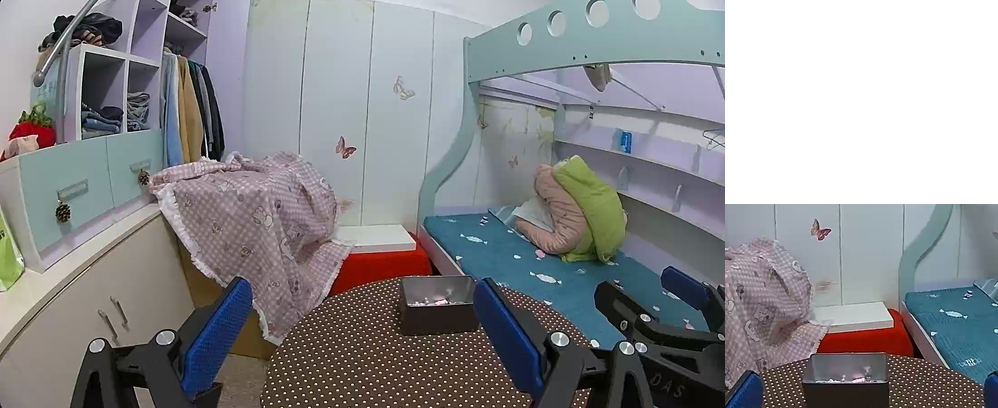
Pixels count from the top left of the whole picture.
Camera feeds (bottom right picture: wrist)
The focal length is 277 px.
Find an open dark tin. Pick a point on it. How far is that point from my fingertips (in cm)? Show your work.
Where the fingertips would meet: pixel (875, 372), depth ≈ 12.9 cm
Open dark tin: pixel (845, 383), depth ≈ 42.1 cm
Forward = object depth − fingertip depth = 42.1 − 12.9 = 29.2 cm
Right of the fingertips ≈ -4.4 cm
Down from the fingertips ≈ 10.2 cm
Total distance = √(forward² + right² + down²) = √(29.2² + (-4.4)² + 10.2²) = 31.2 cm
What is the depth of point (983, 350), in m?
1.128
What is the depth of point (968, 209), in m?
1.710
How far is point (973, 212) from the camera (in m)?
1.719
